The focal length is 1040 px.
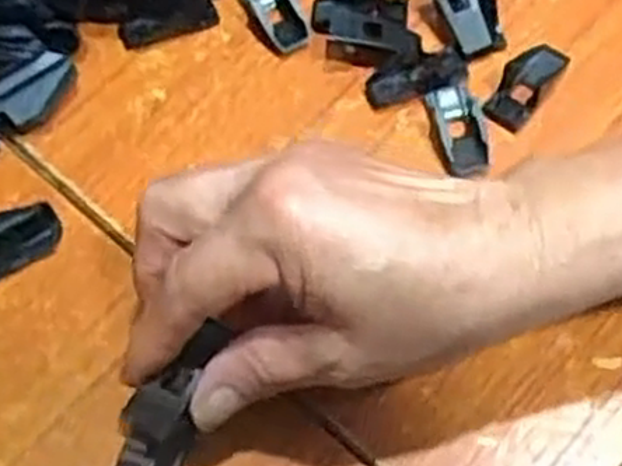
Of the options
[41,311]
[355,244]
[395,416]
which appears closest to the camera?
[355,244]

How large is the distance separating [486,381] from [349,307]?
0.282 feet

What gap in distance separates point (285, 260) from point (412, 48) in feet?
0.54

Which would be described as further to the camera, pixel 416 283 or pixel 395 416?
pixel 395 416

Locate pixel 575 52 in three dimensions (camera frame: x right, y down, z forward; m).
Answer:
(0.112, -0.076, 0.434)

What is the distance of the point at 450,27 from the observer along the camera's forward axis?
17.44 inches

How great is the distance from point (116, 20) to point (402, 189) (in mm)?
205

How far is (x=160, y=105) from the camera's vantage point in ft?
1.46

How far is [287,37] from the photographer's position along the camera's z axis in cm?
45.4

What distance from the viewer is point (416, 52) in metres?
0.44

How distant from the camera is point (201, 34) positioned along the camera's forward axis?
0.46 m

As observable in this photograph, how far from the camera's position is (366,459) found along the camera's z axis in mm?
362

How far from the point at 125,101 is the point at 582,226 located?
22.2cm

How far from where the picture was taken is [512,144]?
415mm

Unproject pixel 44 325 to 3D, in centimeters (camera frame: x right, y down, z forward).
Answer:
(-10.0, 3.5, 40.4)

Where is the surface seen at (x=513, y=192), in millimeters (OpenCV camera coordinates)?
(63, -13, 320)

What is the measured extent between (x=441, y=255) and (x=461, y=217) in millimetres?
16

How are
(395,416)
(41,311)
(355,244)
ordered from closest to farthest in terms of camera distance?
(355,244), (395,416), (41,311)

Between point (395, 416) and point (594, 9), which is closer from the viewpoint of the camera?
point (395, 416)

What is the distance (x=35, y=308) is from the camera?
40.7cm

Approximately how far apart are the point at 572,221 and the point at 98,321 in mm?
186

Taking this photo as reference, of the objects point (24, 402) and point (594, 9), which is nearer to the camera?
point (24, 402)

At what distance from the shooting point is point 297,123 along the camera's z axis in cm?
43.3
